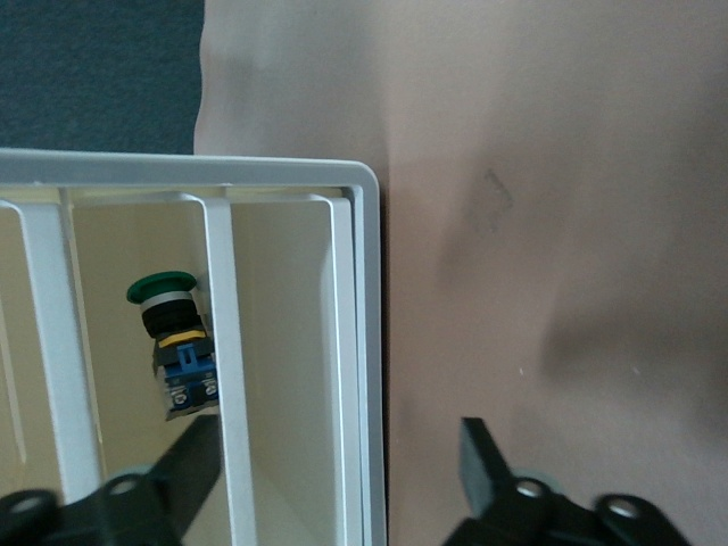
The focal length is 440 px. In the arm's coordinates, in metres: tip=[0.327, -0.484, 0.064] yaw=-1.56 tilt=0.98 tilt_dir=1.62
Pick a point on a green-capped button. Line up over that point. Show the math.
Green-capped button: at (172, 340)
Spot straight below the gripper: (472, 399)
Gap right in the image ≈ -0.116 m
Gap up in the image ≈ 0.021 m
Image right, in the arm's axes = (cos(yaw), sin(yaw)) = (cos(-1.56), sin(-1.56)) = (0.011, -1.000)
Image up, in the arm's axes = (-sin(yaw), cos(yaw)) = (1.000, 0.011)
Move = gap right × image right + gap up × image up = -0.116 × (0.011, -1.000) + 0.021 × (1.000, 0.011) = (0.020, 0.116) m
Target = tip + move = (0.327, -0.484) + (0.020, 0.116) = (0.347, -0.368) m
Length of the move = √(0.020² + 0.116²) = 0.118 m
Lined up before moving (within 0.02 m)? 0.118 ≥ 0.02, so no
